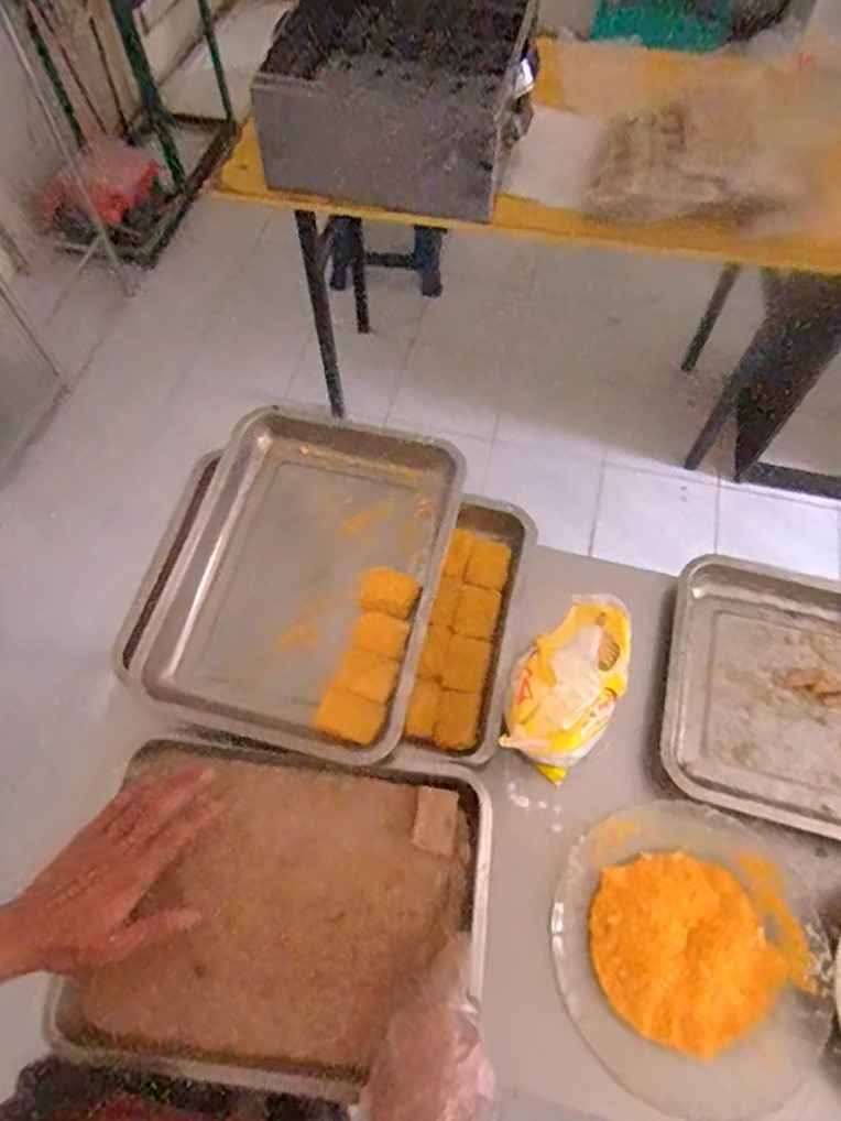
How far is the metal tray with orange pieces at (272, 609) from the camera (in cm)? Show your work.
Endpoints: (333, 418), (249, 738)
Physical span ≈ 33.1 cm
Span in the image = √((333 − 249)² + (738 − 418)²) = 331 px
Focal length ≈ 680 px
Distance from the camera = focal length × physical span ÷ span in the image = 680 × 33.1 ÷ 331 = 68.0 cm
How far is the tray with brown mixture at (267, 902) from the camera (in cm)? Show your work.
Endpoints: (45, 1006), (480, 1006)
Physical span ≈ 37.1 cm
Span in the image = 480 − 45 = 435 px
Distance from the camera = focal length × physical span ÷ span in the image = 680 × 37.1 ÷ 435 = 58.0 cm
